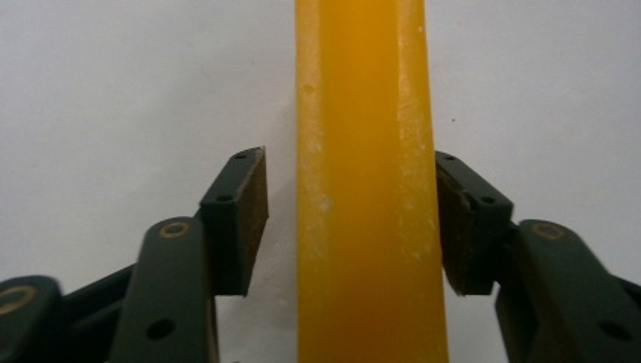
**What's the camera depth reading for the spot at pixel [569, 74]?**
Looks like 14.6 cm.

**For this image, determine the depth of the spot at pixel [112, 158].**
It's about 13.4 cm away.

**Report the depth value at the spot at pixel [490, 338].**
About 12.7 cm from the camera.

